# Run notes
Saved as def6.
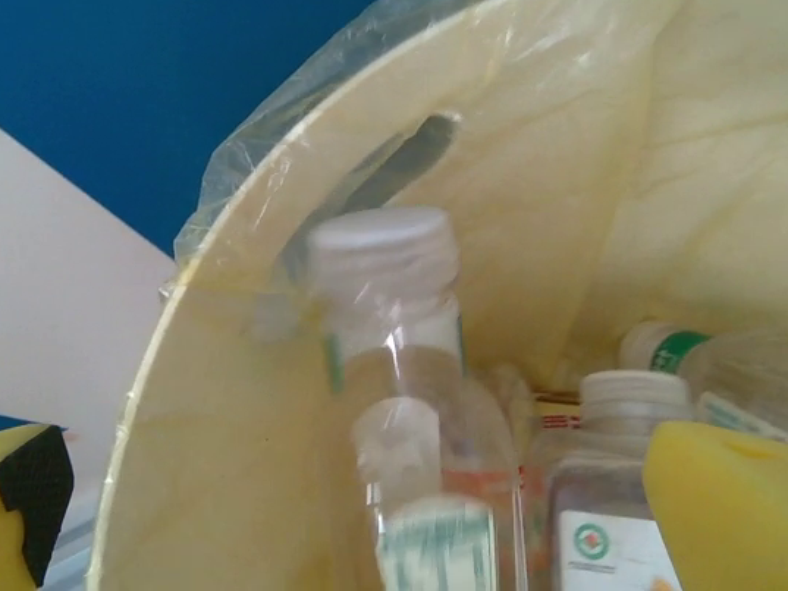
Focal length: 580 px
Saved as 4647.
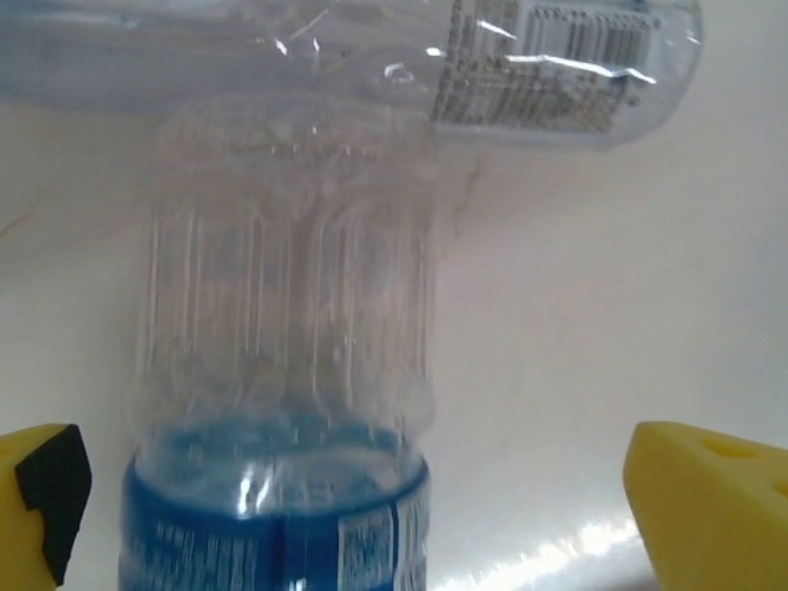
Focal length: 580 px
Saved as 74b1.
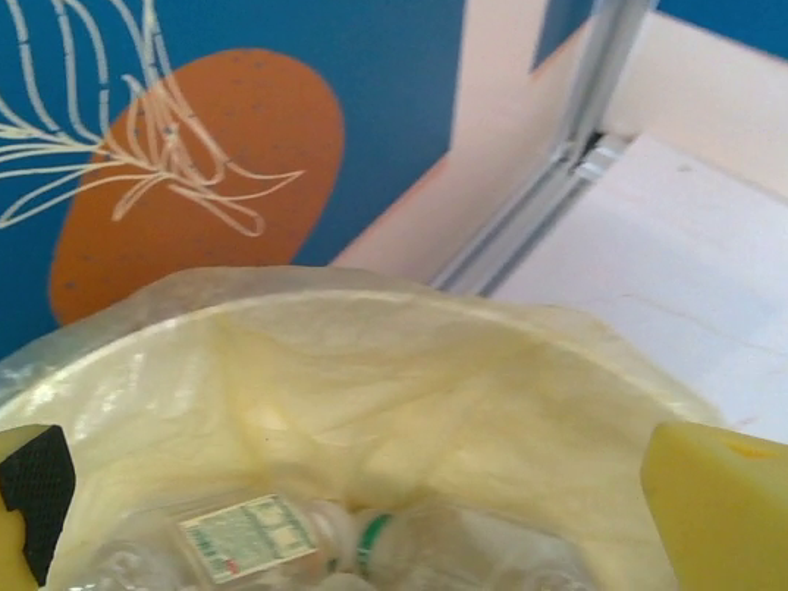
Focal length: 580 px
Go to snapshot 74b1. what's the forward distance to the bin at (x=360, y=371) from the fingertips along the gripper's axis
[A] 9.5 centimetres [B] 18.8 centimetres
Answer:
[A]
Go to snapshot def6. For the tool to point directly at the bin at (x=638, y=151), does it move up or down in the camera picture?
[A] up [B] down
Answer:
[A]
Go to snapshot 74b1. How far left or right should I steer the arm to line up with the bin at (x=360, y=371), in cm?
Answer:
0.3 centimetres right
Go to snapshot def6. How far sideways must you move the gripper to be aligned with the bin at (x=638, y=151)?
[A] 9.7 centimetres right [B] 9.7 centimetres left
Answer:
[A]
